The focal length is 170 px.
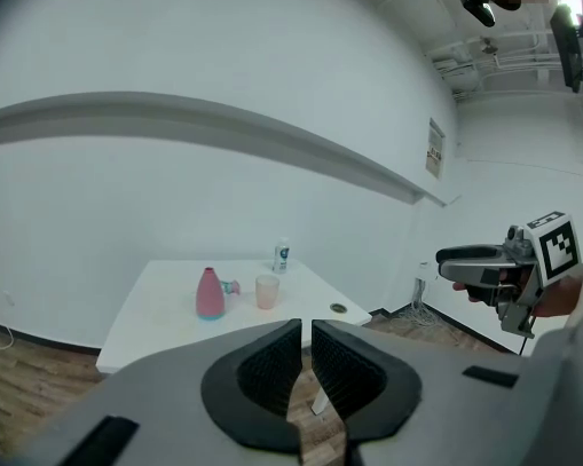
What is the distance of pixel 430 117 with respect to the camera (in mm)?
1214

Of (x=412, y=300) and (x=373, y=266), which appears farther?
(x=412, y=300)

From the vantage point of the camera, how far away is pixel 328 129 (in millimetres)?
842

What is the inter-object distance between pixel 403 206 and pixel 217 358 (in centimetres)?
185.3

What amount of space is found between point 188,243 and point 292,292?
58.6cm

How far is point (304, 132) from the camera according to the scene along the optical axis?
82.5 centimetres

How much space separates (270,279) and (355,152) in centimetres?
88.3

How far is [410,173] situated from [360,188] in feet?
1.674

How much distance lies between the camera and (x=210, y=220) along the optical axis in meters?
0.853

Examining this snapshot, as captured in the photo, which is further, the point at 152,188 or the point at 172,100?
the point at 152,188

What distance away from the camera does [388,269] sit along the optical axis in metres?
1.600

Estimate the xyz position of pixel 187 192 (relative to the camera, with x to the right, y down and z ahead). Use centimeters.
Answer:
(-51.2, -19.7, 78.1)

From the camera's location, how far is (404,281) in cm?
172.7

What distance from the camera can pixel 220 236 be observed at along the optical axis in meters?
0.890

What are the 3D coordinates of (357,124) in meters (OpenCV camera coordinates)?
(0.393, -0.671, 0.910)

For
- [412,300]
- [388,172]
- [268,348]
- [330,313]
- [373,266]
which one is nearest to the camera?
[268,348]

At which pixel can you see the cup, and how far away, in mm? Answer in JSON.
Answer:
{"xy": [268, 291], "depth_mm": 517}

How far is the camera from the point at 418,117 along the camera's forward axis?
1.143 m
